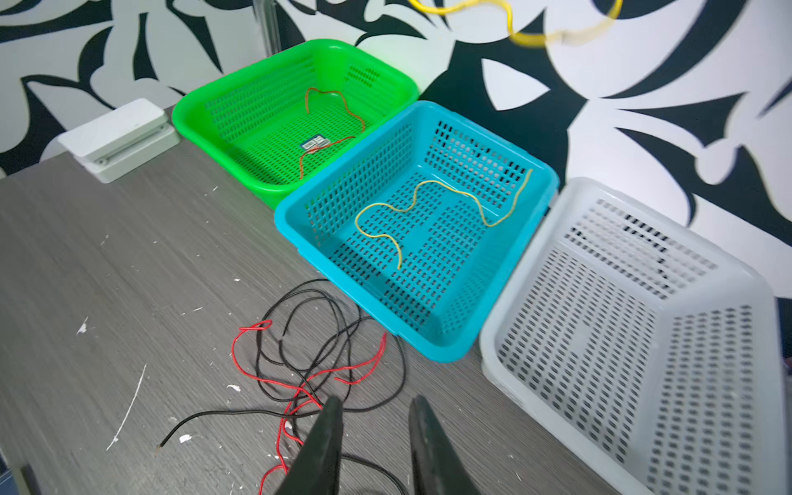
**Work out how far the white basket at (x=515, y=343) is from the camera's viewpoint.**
0.378 metres

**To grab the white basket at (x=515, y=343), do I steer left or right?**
Right

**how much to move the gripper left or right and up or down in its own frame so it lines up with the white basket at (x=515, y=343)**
Right 0.180 metres; down 0.188 metres

